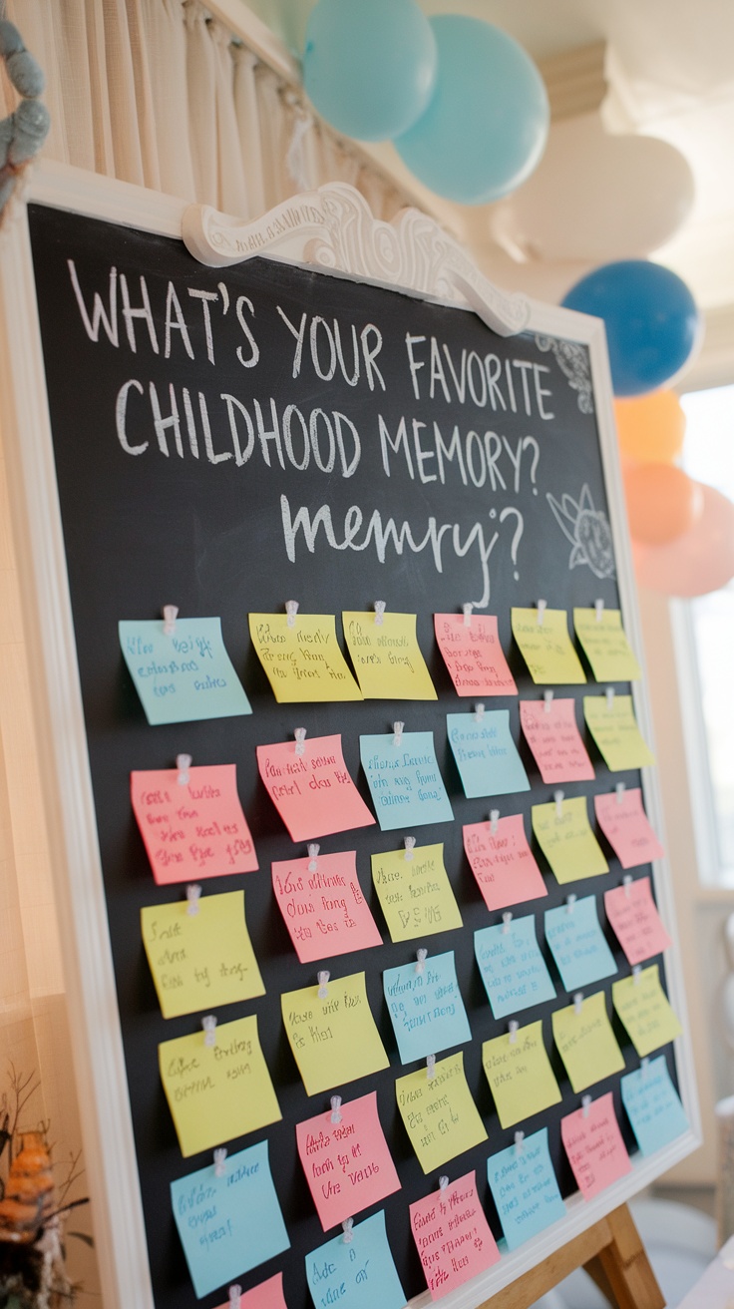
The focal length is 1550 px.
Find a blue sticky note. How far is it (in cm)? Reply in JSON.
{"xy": [227, 1219], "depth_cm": 107.2}
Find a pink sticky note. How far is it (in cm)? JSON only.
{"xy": [346, 1160], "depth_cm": 114.7}
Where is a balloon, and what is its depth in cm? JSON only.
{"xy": [600, 196], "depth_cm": 180.5}
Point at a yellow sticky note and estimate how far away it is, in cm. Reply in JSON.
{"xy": [217, 1086], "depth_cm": 108.0}
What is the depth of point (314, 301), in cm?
123.1
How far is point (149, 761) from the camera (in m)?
1.076
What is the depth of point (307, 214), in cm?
122.0
